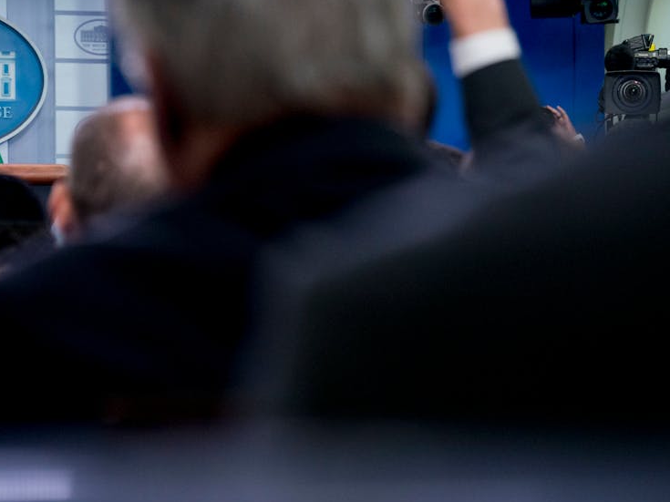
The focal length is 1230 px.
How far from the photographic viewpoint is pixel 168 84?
98 centimetres

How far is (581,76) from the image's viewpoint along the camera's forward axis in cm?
907

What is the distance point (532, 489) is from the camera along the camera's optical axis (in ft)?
0.75

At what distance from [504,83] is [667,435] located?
915 mm

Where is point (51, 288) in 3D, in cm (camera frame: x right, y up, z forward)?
(-20, -3, 85)

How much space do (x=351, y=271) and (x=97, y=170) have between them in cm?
117

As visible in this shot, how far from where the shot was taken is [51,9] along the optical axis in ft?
26.2

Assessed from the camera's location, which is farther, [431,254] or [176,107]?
[176,107]

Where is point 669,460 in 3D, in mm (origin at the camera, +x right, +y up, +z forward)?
(64, -40, 238)

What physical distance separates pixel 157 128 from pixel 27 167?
8.45 feet

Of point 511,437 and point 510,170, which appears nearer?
point 511,437

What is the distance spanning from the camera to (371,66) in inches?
38.8

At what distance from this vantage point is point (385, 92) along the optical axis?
1.00 meters

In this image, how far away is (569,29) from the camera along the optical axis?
9.04m

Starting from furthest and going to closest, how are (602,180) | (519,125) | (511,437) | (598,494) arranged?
(519,125) > (602,180) > (511,437) > (598,494)

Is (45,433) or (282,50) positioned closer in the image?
(45,433)

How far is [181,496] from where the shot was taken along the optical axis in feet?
0.84

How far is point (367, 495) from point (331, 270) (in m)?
0.14

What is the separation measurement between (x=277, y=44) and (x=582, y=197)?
2.03ft

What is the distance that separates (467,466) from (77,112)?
7.97 metres

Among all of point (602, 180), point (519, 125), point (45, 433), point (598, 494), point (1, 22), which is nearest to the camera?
point (598, 494)

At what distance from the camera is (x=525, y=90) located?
3.87 ft

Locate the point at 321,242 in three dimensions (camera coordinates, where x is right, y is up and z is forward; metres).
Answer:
(-0.01, 0.00, 0.58)
